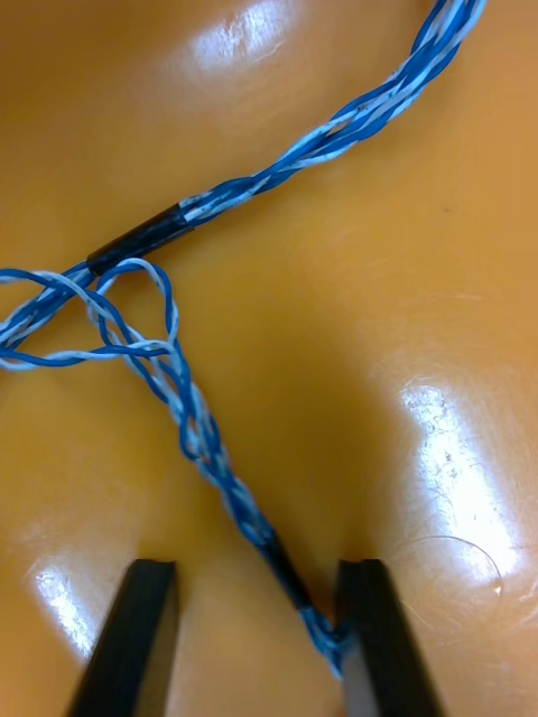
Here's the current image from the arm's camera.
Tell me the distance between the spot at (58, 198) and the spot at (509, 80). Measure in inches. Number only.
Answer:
3.4
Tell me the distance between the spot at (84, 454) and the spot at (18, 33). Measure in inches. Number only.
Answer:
3.2
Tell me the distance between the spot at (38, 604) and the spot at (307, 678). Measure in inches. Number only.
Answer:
2.6
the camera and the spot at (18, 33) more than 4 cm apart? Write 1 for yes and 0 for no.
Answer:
1
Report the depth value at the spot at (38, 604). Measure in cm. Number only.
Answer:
10.2
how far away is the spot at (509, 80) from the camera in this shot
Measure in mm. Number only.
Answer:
80
